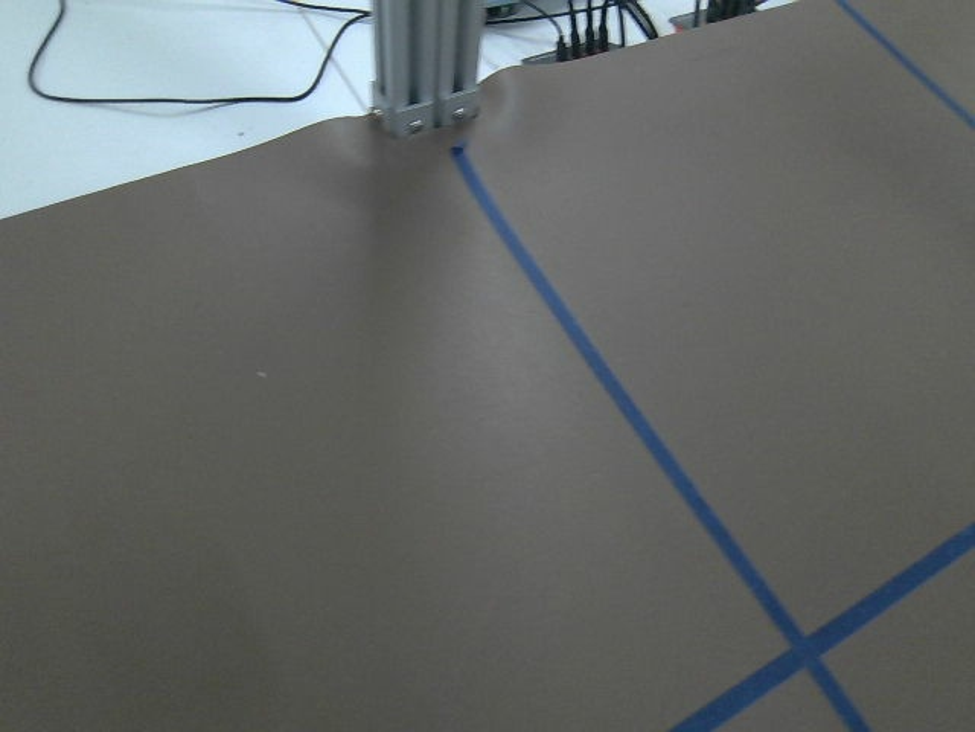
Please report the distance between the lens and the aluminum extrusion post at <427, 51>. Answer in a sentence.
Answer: The estimated depth of the aluminum extrusion post at <427, 51> from the camera is 43.9 cm.
